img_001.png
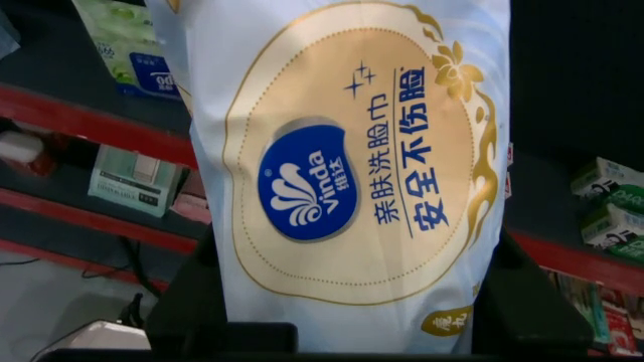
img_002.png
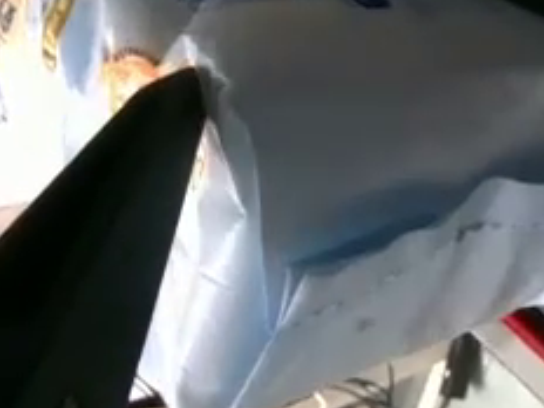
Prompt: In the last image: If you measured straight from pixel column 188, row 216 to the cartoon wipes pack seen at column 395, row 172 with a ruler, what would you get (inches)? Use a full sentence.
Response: The distance of pixel column 188, row 216 from the cartoon wipes pack seen at column 395, row 172 is about 1.4 inches.

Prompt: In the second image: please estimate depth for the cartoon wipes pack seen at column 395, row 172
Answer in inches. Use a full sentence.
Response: The range from the camera to the cartoon wipes pack seen at column 395, row 172 is 5.2 inches.

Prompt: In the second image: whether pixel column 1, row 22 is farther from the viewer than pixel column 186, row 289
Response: Yep.

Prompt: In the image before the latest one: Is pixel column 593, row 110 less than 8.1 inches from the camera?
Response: Nope.

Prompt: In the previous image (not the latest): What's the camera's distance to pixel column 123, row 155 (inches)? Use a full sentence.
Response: The distance from the camera to pixel column 123, row 155 comes out to 28.3 inches.

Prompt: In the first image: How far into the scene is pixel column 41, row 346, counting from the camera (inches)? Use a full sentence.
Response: The distance between the lens and pixel column 41, row 346 is 42.2 inches.

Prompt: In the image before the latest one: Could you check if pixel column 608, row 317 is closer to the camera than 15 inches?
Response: Nope.

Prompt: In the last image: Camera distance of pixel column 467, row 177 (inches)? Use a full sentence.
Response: Measured from the camera, pixel column 467, row 177 is 5.7 inches away.

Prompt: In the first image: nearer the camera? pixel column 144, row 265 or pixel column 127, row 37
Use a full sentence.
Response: Looking at pixel column 144, row 265 and pixel column 127, row 37, what sits nearer the lens is pixel column 127, row 37.

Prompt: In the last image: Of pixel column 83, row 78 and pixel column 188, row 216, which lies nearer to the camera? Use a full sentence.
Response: In the depth comparison of pixel column 83, row 78 and pixel column 188, row 216, the closer one is pixel column 188, row 216.

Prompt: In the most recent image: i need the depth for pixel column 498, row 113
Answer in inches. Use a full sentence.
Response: Pixel column 498, row 113 appears at a camera distance of 5.8 inches.

